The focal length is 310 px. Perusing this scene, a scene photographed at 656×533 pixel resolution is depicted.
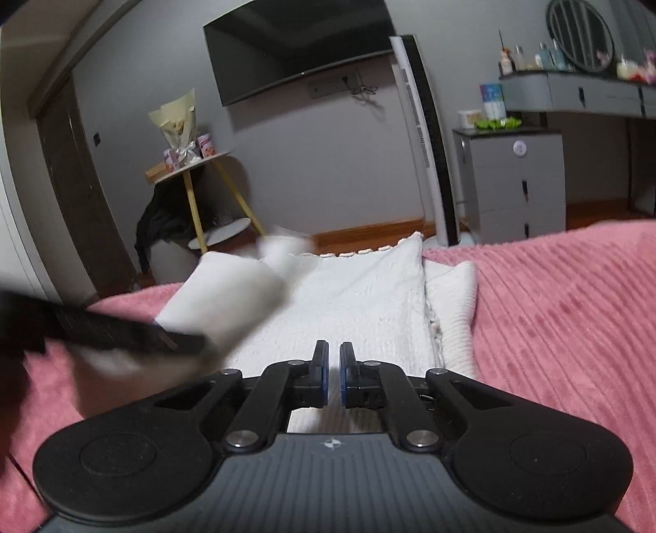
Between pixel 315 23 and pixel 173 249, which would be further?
pixel 173 249

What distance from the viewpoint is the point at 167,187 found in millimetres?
1567

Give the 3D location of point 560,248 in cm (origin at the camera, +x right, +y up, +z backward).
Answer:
(22.6, 3.0, -24.2)

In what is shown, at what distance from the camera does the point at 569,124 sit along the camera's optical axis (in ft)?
3.391

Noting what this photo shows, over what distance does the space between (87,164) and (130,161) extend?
616mm

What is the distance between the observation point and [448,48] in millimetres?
1026

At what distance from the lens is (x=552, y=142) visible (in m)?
0.830

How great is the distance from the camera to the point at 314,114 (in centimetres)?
142.7

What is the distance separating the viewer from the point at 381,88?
4.209 ft

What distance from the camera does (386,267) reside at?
234mm

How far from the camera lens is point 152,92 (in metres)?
1.470

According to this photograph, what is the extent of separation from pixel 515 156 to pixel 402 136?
2.111ft

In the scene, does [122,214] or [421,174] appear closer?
[421,174]

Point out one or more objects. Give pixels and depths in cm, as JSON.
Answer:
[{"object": "garment", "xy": [369, 295], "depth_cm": 20.7}, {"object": "pink bedspread", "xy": [574, 308], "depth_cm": 17.4}]

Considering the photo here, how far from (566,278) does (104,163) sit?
2.738m

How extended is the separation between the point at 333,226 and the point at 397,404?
66.75 inches

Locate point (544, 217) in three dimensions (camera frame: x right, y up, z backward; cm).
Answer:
(83.1, 24.4, -98.2)

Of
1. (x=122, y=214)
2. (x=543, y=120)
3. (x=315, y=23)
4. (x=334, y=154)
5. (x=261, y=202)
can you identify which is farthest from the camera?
(x=122, y=214)
